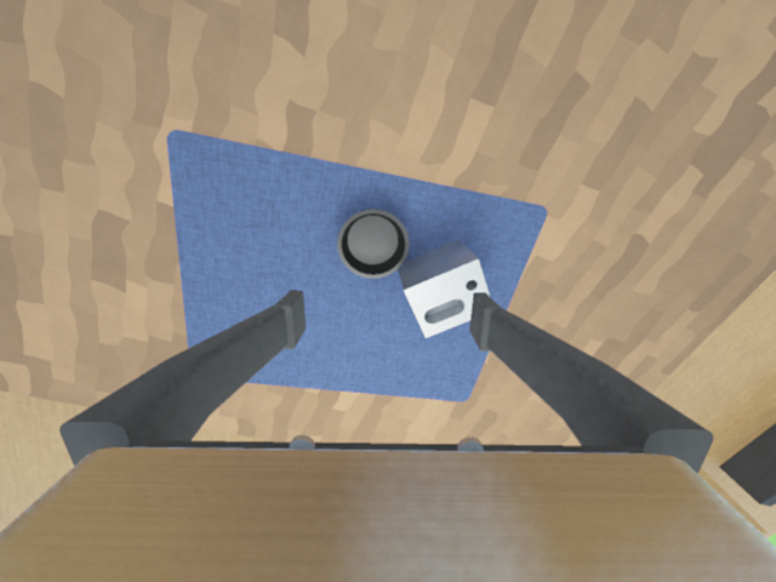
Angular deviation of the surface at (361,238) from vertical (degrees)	90
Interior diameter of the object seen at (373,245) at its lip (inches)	2.5
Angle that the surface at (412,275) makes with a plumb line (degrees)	0
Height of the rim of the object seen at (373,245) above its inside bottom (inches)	0.6
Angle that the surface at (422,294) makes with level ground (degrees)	0
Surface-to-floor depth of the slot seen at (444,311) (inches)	0.7
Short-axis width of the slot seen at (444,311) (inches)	0.7
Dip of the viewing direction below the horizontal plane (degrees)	63
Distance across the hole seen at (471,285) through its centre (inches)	0.5
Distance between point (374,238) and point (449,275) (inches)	3.4
